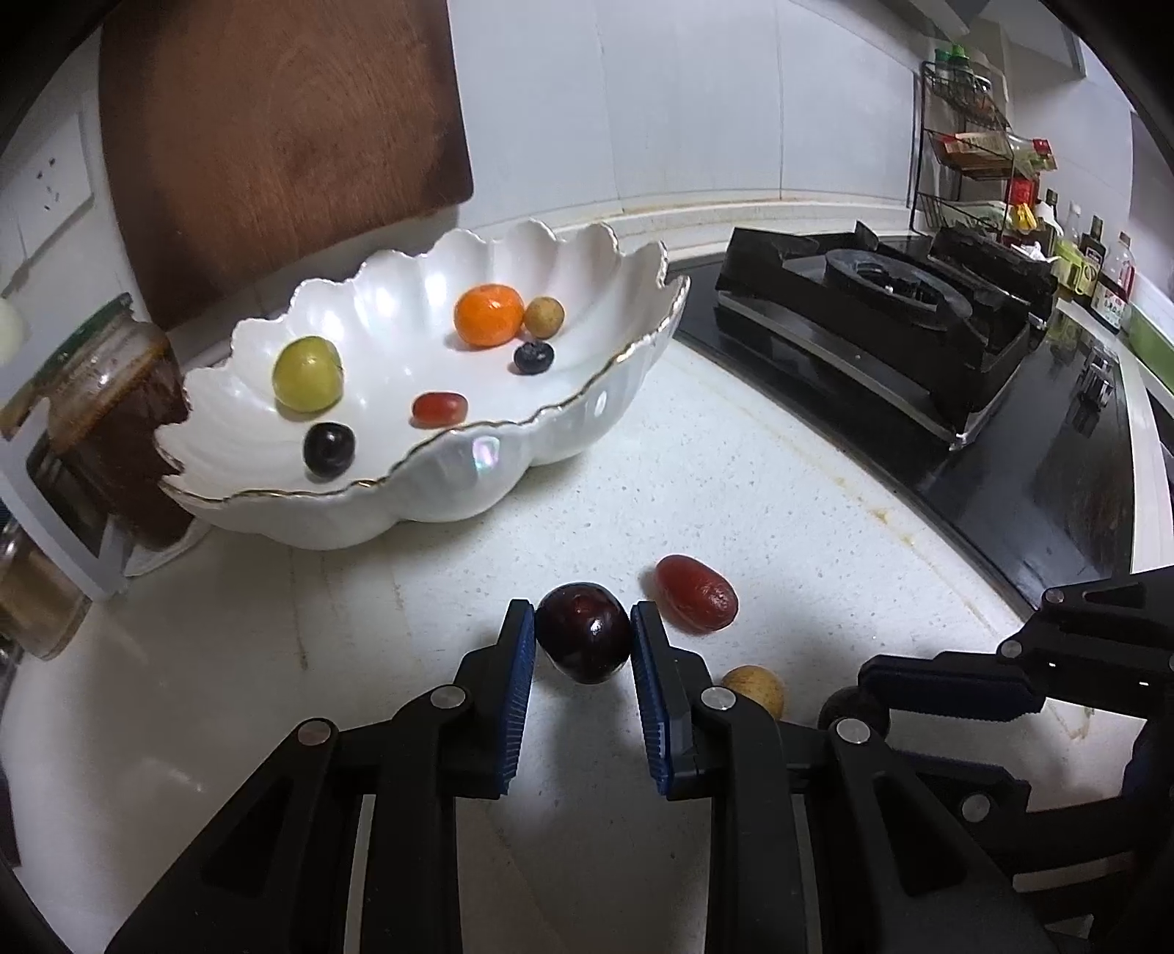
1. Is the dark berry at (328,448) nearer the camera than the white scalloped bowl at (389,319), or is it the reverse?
dark berry
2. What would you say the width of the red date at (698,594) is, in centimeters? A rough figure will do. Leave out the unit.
2
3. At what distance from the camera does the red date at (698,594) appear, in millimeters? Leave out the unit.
137
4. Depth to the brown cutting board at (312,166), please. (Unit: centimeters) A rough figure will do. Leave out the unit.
20
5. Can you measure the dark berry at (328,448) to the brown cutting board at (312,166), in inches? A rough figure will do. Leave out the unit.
8
